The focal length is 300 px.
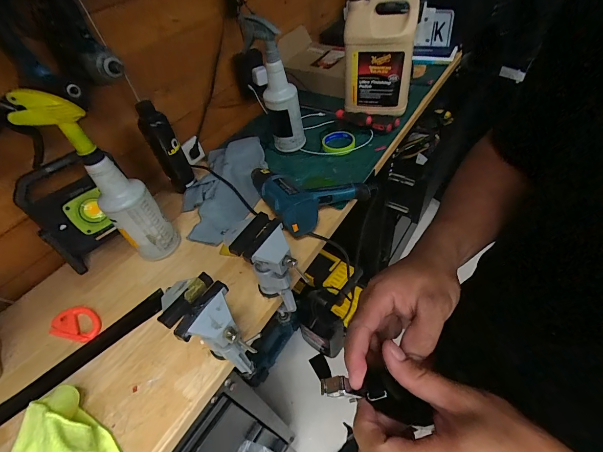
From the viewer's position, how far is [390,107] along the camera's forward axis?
2.672ft

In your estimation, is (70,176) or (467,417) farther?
(70,176)

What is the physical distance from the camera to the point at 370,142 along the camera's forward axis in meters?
0.773

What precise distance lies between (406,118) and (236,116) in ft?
1.685

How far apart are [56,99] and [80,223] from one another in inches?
10.62

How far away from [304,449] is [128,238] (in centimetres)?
93.4

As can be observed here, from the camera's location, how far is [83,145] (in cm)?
46.1

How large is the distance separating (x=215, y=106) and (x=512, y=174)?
764mm

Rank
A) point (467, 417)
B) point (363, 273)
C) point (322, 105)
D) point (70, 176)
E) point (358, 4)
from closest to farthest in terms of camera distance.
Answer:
1. point (467, 417)
2. point (70, 176)
3. point (358, 4)
4. point (322, 105)
5. point (363, 273)

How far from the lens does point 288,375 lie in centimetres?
115.5

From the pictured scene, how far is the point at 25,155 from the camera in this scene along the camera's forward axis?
1.854 ft

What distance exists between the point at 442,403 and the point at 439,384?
0.037 ft

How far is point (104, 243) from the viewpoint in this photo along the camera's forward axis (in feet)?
2.055

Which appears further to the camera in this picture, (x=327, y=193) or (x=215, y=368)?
(x=327, y=193)

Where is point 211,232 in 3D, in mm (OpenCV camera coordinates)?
(-195, 14, 651)

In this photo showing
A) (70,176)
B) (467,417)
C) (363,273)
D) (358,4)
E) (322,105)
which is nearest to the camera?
(467,417)

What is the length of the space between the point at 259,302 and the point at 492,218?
37.6 cm

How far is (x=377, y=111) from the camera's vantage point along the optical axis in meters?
0.818

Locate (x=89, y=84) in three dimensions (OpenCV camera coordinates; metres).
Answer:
(-0.418, -0.279, 0.591)

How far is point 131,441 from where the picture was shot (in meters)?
0.411

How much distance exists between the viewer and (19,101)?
1.315ft

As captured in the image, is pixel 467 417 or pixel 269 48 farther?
pixel 269 48

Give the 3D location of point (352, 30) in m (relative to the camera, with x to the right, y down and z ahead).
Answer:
(0.121, -0.461, 0.707)
